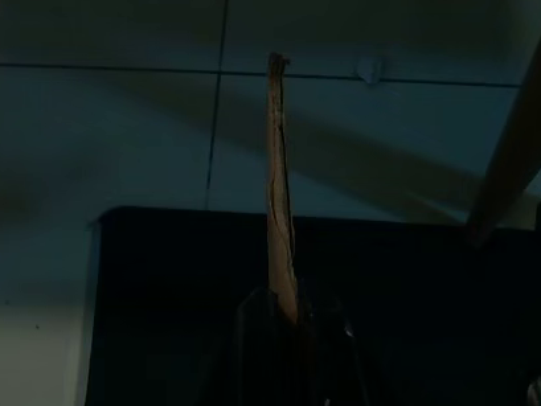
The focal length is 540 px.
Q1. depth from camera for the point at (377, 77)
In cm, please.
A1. 76.6 cm

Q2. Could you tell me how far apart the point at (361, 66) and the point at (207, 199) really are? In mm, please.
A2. 285 mm

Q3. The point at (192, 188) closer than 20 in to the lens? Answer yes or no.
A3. no

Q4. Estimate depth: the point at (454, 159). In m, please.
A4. 0.731 m

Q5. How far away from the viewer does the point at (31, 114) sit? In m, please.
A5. 0.810 m

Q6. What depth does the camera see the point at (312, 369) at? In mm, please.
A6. 73 mm

